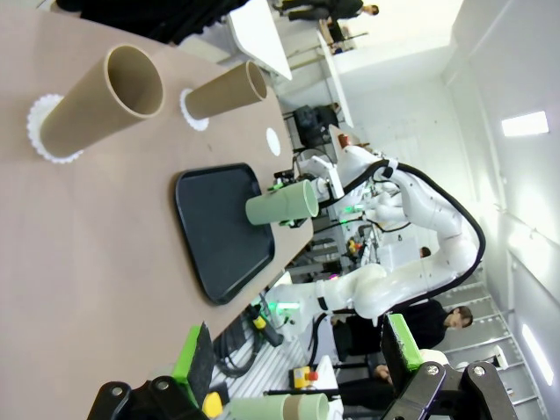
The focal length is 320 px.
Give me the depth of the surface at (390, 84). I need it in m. Approx. 4.70m.
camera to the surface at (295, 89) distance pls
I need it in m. Approx. 3.99m.
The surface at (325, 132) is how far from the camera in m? Approx. 3.27m.
